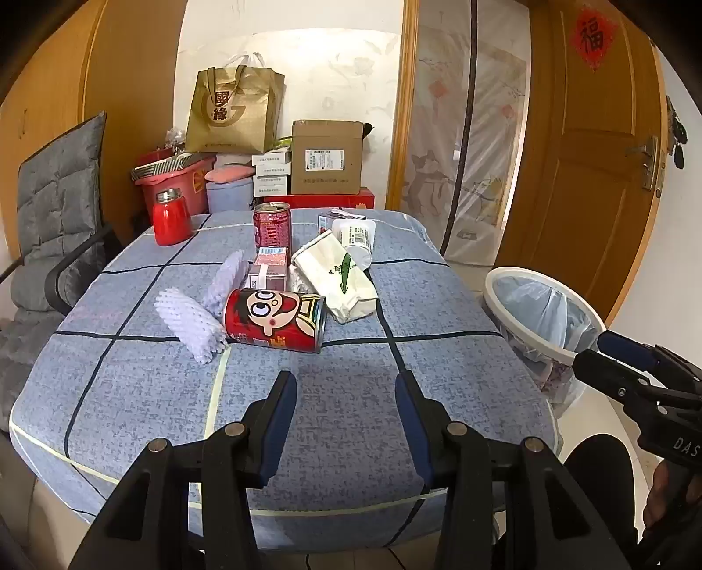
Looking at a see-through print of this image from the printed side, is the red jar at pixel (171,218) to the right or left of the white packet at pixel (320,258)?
left
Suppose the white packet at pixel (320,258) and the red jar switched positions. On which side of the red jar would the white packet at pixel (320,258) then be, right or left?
left
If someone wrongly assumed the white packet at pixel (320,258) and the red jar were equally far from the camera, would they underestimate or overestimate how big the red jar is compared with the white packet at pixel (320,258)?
underestimate
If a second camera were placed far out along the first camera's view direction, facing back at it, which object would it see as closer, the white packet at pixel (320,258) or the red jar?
the red jar
